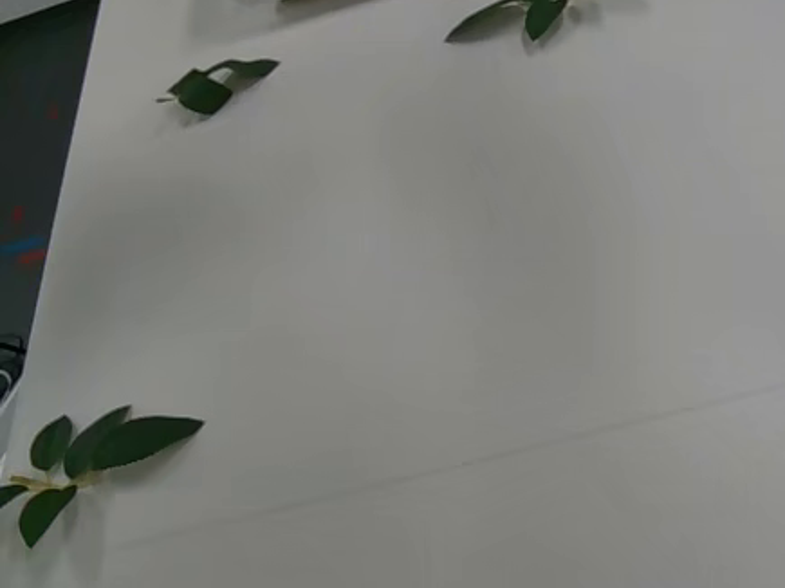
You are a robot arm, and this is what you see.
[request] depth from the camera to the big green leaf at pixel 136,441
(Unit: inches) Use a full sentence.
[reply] The depth of the big green leaf at pixel 136,441 is 18.7 inches.
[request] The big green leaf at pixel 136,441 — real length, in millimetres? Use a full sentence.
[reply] Taking its longest dimension, the big green leaf at pixel 136,441 measures about 69 millimetres.
